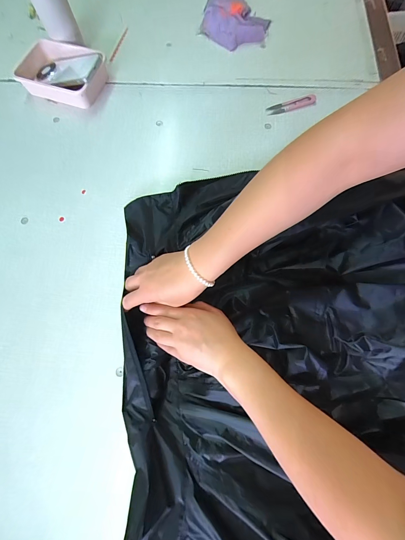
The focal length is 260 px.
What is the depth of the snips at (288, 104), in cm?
54.6
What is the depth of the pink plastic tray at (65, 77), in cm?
57.3
